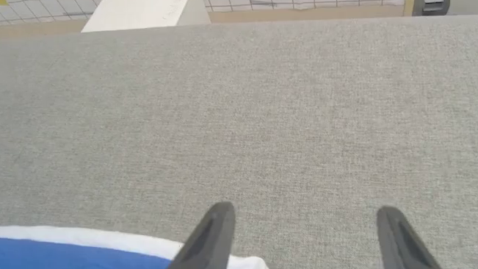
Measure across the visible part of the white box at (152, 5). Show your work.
Real size ≈ 23.8 cm
Edges: (95, 10), (202, 2)
Apparent size = √((202 − 95)² + (10 − 2)²) = 107 px
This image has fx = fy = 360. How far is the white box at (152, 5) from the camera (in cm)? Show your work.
Depth = focal length × real size / apparent size = 360 × 23.8 / 107 = 80.1 cm
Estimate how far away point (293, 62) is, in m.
0.288
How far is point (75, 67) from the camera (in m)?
0.325
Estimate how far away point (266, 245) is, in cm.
20.1
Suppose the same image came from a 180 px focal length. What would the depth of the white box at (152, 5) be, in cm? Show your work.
Depth = focal length × real size / apparent size = 180 × 23.8 / 107 = 40.0 cm
